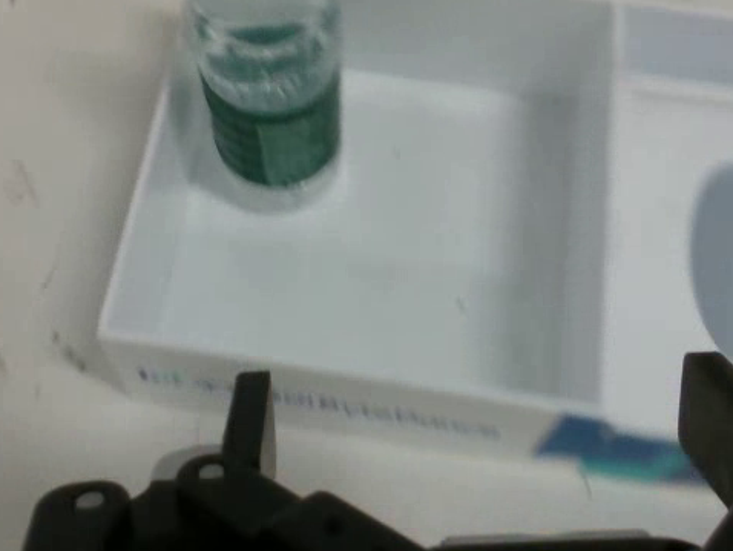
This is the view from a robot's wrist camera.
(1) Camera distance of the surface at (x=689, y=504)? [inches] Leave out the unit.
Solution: 16.2
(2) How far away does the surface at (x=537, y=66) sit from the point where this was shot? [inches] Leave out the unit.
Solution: 18.8
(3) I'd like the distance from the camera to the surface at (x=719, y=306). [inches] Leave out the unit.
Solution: 14.8
